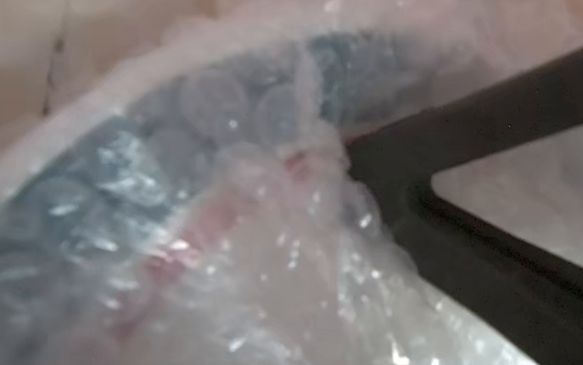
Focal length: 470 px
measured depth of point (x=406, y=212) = 9 cm.
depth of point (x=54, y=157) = 9 cm.
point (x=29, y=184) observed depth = 9 cm.
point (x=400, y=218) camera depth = 9 cm.
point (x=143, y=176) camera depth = 9 cm.
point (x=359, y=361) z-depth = 9 cm.
